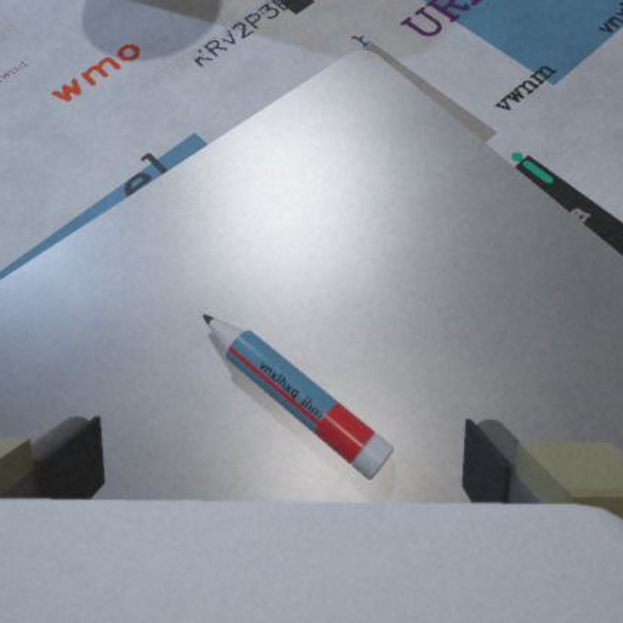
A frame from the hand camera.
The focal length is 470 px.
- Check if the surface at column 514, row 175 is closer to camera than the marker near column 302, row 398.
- Nope.
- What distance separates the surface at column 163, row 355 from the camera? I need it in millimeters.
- ~228 millimeters.
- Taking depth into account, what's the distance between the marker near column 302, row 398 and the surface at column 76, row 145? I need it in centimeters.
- ~20.7 centimeters.
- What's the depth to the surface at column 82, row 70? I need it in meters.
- ~0.302 meters.
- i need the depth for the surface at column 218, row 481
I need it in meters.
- ~0.206 meters.
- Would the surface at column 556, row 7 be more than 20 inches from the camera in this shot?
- Nope.
